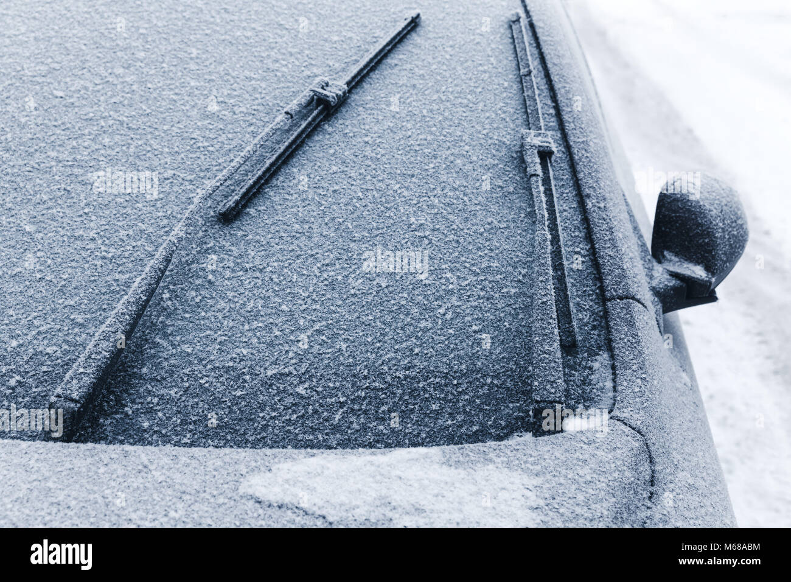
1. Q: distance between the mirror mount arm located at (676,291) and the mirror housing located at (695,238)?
7.6 centimeters
